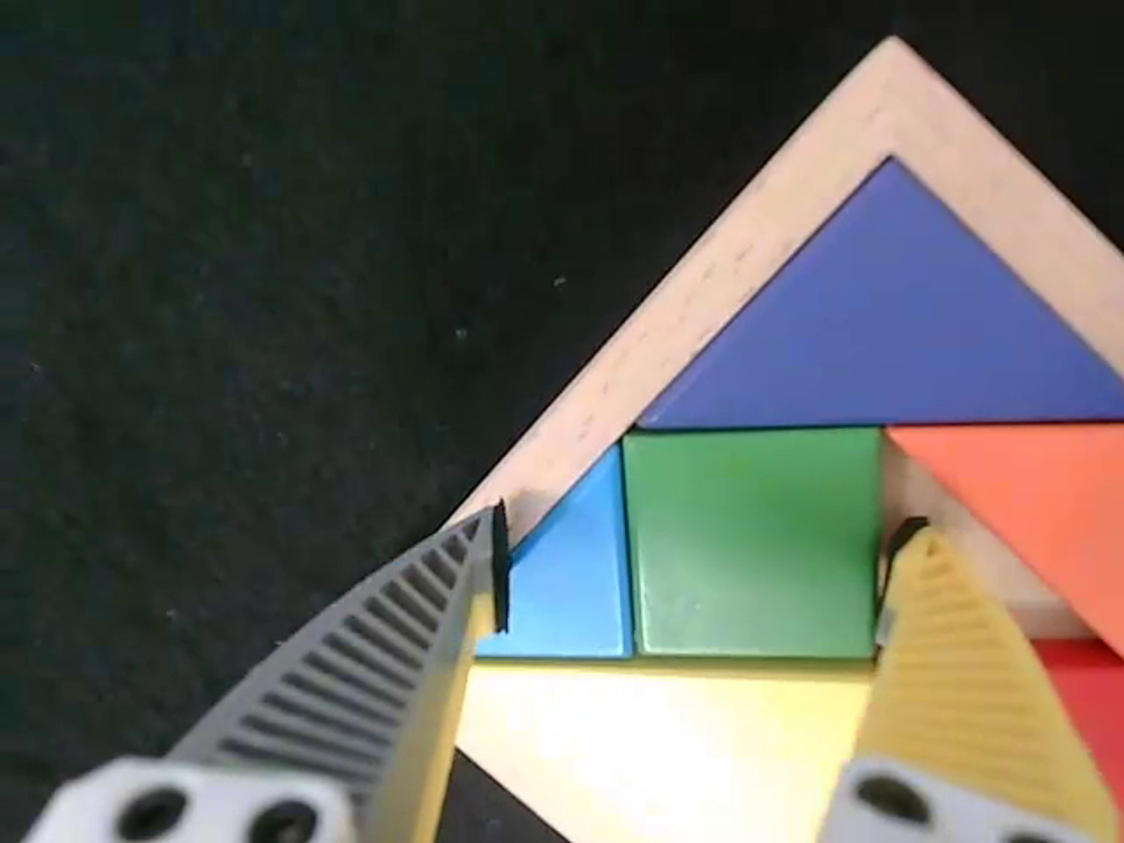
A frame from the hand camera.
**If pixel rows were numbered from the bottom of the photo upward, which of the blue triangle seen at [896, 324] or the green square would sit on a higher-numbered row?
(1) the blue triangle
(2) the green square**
1

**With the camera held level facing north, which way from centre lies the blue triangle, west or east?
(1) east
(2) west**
1

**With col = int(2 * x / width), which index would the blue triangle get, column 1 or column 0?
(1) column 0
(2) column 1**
2

